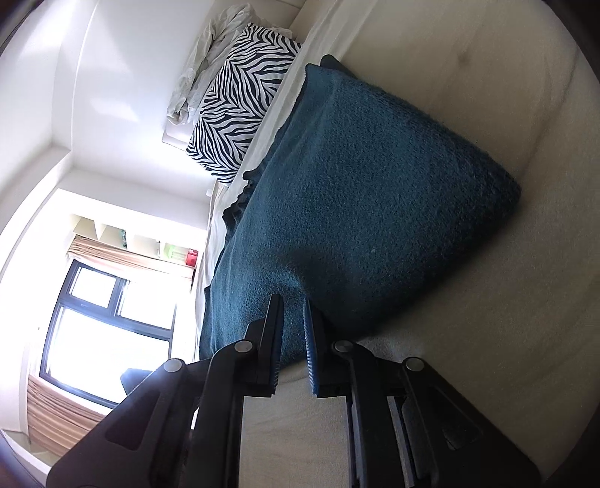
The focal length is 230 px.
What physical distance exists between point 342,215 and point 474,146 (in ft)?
0.251

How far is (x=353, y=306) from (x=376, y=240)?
0.032 meters

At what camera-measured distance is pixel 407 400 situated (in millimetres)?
56

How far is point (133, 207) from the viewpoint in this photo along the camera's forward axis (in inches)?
78.72

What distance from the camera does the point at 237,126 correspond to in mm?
680

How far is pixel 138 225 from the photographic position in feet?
6.922

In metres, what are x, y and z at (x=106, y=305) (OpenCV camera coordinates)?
(-2.427, 0.774, 2.146)

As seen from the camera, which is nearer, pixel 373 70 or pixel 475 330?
pixel 475 330

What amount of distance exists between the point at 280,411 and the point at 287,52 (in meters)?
0.769

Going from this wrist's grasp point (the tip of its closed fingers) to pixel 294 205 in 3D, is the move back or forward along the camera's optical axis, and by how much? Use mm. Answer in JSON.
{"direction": "forward", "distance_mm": 33}

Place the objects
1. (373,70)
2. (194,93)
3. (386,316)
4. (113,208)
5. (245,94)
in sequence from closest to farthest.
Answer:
(386,316) < (373,70) < (245,94) < (194,93) < (113,208)

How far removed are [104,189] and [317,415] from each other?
9.614ft

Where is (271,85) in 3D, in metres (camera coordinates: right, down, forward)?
(-0.075, -0.470, 0.571)

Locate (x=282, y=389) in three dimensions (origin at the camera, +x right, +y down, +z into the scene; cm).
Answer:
(-1.1, 10.5, 14.6)

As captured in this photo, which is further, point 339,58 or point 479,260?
point 339,58

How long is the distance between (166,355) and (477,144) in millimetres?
3118

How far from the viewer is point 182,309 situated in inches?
103.16

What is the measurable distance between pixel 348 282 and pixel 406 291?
0.103 ft

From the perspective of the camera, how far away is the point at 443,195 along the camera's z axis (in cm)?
7.4

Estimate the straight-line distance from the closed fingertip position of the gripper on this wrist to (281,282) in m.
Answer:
0.031

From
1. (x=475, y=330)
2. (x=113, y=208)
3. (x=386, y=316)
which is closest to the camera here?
(x=475, y=330)

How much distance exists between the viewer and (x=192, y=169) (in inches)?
81.57

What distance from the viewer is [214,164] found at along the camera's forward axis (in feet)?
2.658

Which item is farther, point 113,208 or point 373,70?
point 113,208

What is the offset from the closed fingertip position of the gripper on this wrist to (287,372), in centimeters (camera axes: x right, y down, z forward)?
(-0.8, 5.5, 1.9)

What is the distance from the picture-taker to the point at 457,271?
0.071m

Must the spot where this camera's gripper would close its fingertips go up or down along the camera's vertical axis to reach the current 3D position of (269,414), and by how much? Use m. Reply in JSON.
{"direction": "down", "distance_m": 0.098}
